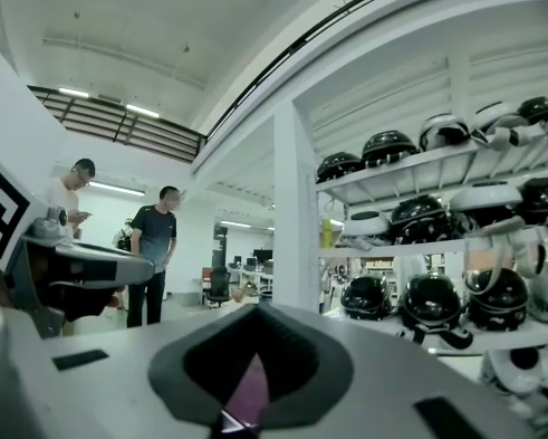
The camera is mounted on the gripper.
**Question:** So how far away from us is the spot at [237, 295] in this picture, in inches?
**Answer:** 72.8

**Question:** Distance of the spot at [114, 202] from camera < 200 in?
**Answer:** yep

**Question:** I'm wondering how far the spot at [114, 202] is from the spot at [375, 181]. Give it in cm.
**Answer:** 448.1

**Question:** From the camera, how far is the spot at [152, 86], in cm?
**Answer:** 348.8

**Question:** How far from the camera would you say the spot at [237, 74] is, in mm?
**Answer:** 2960

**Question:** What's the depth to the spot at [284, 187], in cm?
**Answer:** 114.7

